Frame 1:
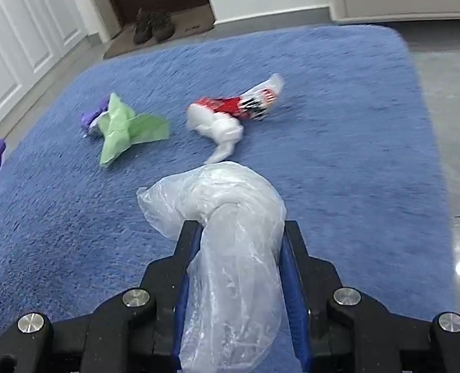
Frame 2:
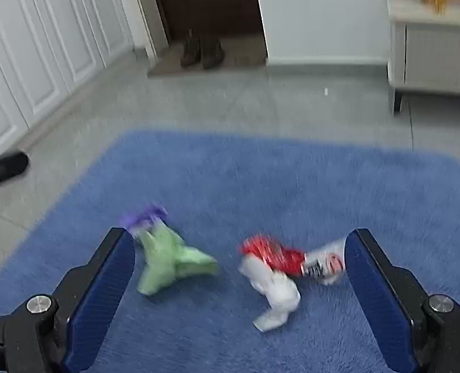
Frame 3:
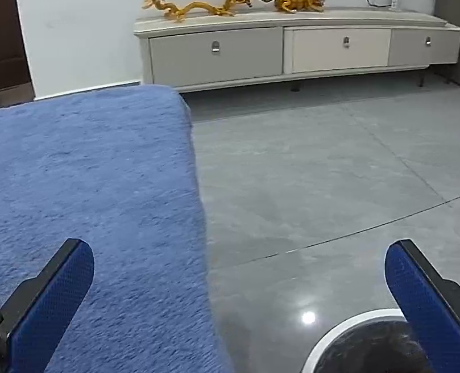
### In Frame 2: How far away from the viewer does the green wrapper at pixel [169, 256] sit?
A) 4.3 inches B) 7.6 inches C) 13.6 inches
C)

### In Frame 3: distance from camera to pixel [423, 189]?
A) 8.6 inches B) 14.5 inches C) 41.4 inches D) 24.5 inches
C)

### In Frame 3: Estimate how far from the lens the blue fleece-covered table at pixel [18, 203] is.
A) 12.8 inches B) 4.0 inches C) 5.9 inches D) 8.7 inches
A)

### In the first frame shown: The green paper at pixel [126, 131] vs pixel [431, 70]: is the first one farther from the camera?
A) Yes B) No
B)

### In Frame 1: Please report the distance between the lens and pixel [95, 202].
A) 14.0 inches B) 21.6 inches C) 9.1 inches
A)

